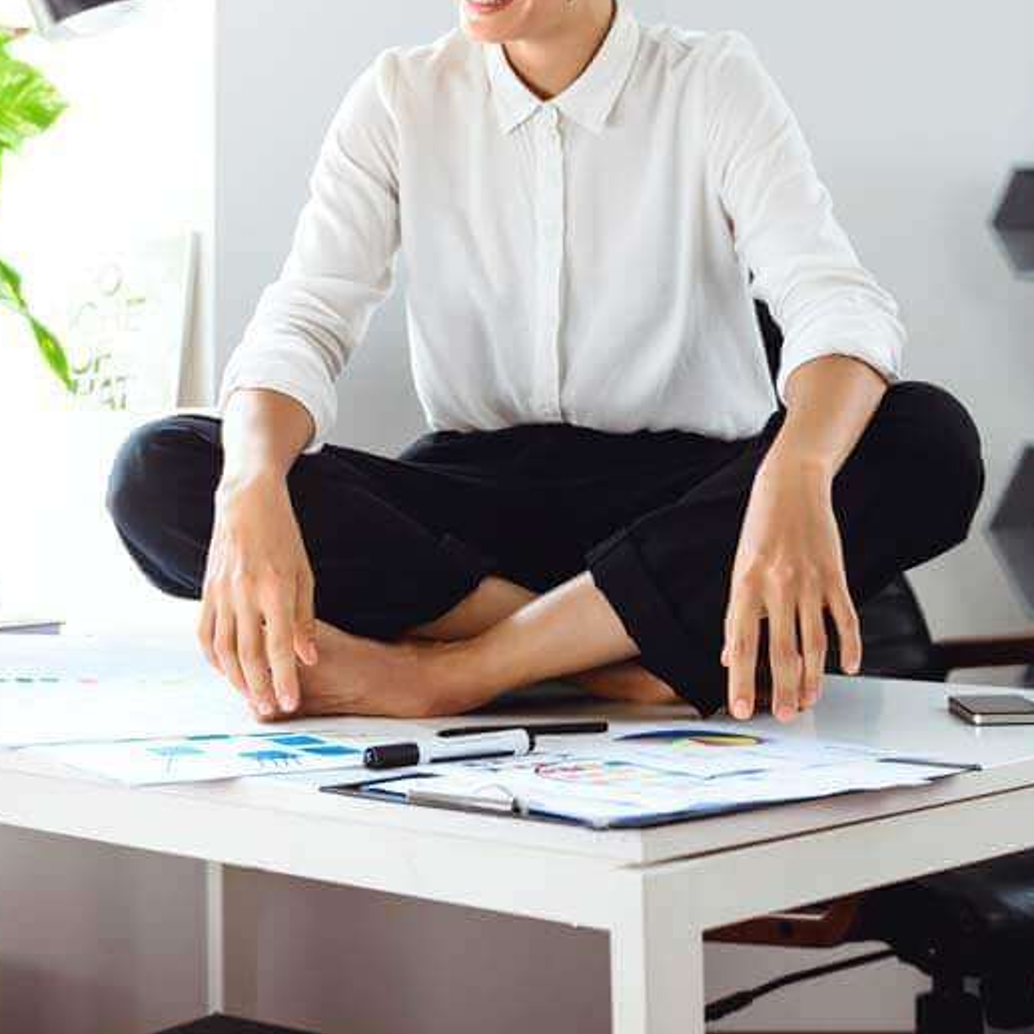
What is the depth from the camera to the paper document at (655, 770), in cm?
114.0
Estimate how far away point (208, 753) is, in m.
1.233
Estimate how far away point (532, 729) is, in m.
1.353
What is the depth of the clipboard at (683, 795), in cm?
104.5
